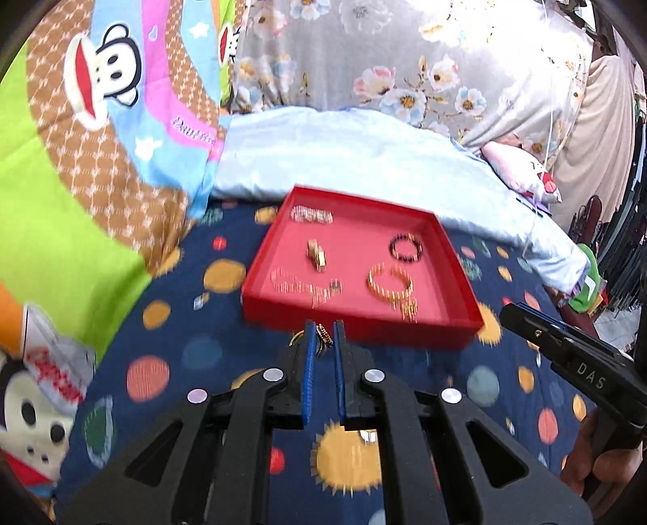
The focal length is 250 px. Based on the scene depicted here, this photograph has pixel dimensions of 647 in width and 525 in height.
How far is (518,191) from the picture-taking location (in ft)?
2.576

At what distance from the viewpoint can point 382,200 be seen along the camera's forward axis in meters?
0.391

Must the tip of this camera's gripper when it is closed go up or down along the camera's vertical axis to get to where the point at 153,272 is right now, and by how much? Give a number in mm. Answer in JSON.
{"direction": "up", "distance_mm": 22}

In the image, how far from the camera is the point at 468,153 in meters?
0.991

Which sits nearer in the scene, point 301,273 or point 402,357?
point 402,357

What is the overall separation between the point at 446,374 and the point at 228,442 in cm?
24.1

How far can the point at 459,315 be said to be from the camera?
25.6 centimetres

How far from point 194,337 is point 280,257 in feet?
0.490

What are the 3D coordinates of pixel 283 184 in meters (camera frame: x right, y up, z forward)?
(-0.069, 0.132, 0.405)

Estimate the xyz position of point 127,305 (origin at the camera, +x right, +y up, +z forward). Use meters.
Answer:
(-0.222, -0.049, 0.215)

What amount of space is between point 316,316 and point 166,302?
17.1 cm

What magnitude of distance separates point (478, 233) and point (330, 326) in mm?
413

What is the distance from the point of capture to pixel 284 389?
0.072m

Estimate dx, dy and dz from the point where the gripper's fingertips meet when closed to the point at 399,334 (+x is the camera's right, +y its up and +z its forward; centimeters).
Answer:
(7.1, -3.3, 9.0)

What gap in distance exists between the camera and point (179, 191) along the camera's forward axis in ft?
1.029

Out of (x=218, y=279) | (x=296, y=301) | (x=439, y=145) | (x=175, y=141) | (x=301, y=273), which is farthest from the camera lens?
(x=439, y=145)

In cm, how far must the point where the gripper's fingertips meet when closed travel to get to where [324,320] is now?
8.6

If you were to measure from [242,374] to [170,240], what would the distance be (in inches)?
8.59

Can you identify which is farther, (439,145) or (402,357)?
(439,145)

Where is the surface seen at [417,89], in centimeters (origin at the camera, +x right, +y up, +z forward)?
(42.0, 78.2, 86.6)

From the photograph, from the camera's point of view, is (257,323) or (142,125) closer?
(257,323)

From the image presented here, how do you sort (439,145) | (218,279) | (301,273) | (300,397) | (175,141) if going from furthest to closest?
(439,145), (175,141), (301,273), (218,279), (300,397)

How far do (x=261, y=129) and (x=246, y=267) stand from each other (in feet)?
1.892

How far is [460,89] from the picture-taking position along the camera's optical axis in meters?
0.810

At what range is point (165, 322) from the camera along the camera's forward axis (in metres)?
0.217

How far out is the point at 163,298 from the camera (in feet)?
0.785

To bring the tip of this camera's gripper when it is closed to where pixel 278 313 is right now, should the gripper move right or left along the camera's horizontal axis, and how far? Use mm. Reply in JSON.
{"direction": "left", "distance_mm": 40}
